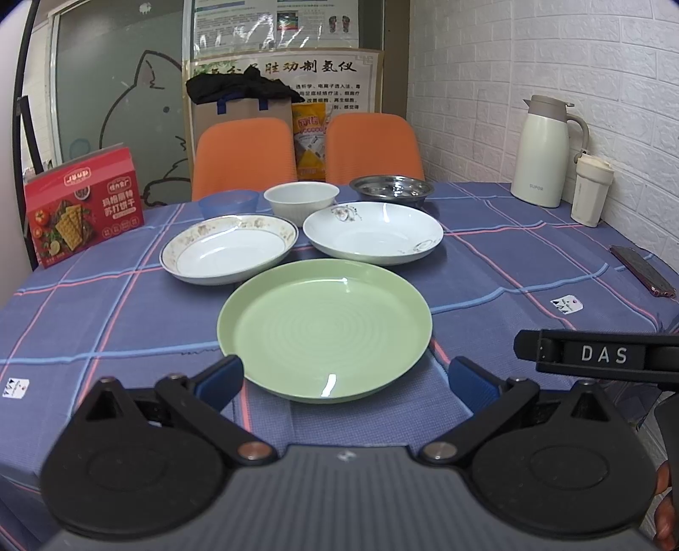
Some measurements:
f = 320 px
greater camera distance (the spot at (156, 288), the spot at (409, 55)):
The spot at (409, 55).
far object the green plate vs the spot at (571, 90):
The spot at (571, 90).
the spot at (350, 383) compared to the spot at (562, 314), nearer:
The spot at (350, 383).
